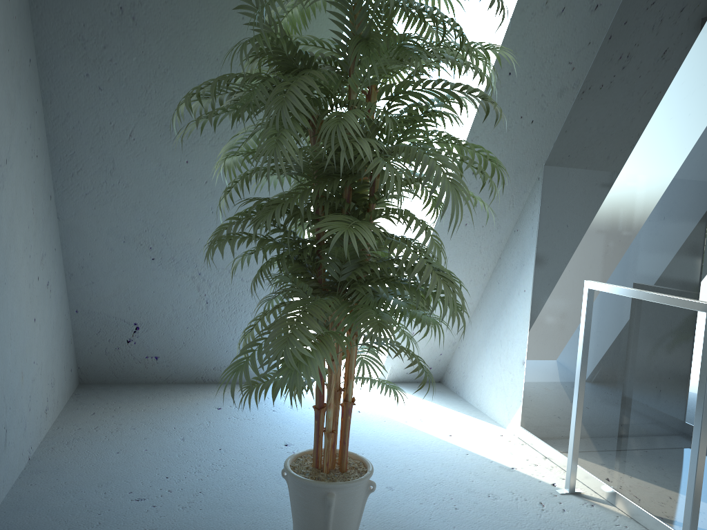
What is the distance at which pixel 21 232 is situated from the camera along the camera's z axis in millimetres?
2182

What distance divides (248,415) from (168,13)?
193 centimetres

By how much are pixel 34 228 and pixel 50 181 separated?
32cm

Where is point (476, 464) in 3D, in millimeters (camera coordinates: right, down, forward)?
(541, 880, 2705)

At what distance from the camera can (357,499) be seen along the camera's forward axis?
1.87 m

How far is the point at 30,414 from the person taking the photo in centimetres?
243

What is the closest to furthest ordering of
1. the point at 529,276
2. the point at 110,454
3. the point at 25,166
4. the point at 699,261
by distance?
1. the point at 699,261
2. the point at 25,166
3. the point at 110,454
4. the point at 529,276

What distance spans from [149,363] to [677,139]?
112 inches

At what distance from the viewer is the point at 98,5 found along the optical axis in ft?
7.14

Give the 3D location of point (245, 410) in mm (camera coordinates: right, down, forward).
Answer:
(-569, 766, 3227)

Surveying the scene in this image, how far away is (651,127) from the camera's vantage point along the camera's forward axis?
7.49 ft

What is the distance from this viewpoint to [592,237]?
2.59 meters

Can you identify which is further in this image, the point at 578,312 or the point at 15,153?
the point at 578,312

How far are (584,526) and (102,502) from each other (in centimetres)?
171

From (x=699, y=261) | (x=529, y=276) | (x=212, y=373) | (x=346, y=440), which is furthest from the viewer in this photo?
(x=212, y=373)

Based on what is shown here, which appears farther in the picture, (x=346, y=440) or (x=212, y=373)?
(x=212, y=373)

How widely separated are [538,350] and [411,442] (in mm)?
755

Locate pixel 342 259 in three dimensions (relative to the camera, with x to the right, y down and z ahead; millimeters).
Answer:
(-31, -17, 1756)

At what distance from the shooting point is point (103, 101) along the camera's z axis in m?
2.42

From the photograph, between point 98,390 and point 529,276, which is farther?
point 98,390

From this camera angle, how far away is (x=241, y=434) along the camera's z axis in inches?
113

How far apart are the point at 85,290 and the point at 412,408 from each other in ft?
6.05

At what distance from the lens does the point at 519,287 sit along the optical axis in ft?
10.3
